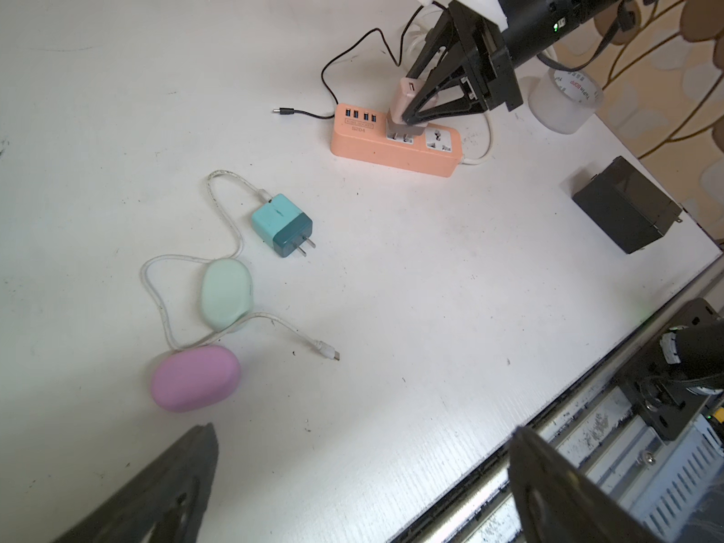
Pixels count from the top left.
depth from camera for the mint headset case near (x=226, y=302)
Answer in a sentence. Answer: From the look of it, the mint headset case near (x=226, y=302) is 0.249 meters from the camera.
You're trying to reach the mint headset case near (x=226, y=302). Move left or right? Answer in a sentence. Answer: To grasp the mint headset case near (x=226, y=302), the jaws have to slide left.
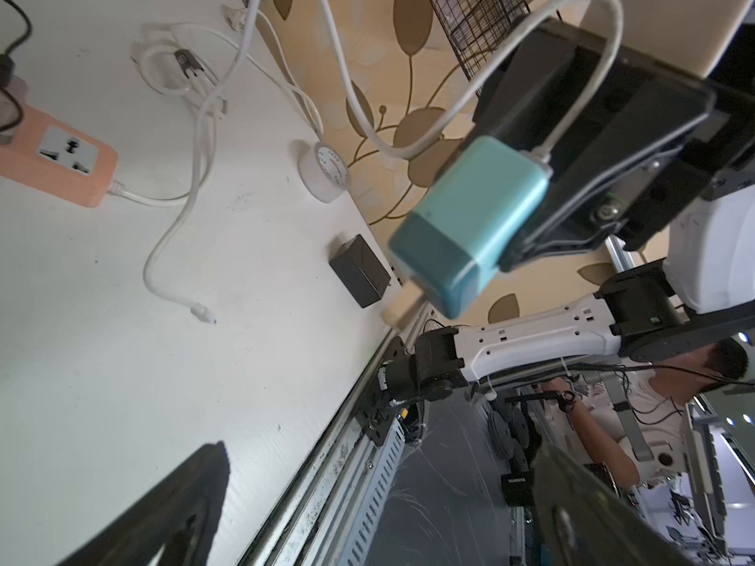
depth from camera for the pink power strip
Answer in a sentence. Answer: From the look of it, the pink power strip is 0.254 meters from the camera.
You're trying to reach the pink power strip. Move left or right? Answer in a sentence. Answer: To grasp the pink power strip, the jaws have to slide left.
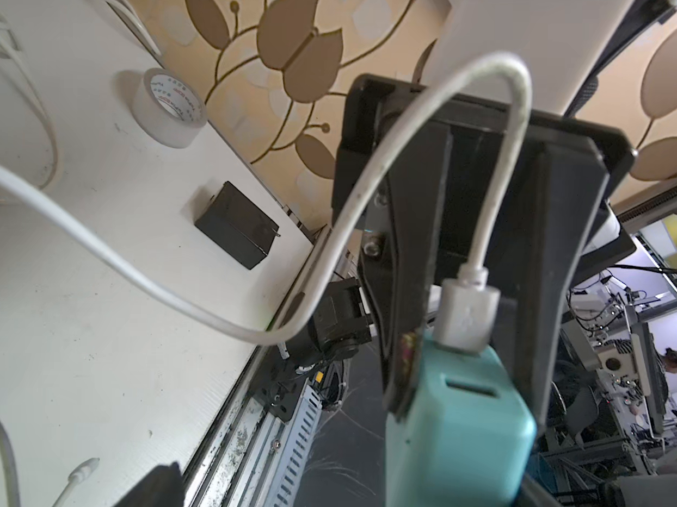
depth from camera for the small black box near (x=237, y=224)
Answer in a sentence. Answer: From the look of it, the small black box is 0.502 meters from the camera.
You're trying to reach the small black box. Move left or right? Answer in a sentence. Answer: To grasp the small black box, the jaws have to slide left.
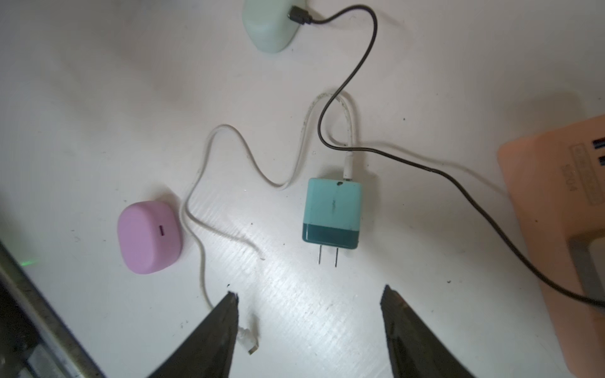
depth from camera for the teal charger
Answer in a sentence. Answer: From the look of it, the teal charger is 0.152 meters from the camera.
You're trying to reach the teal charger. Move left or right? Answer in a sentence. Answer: To grasp the teal charger, the jaws have to slide right.
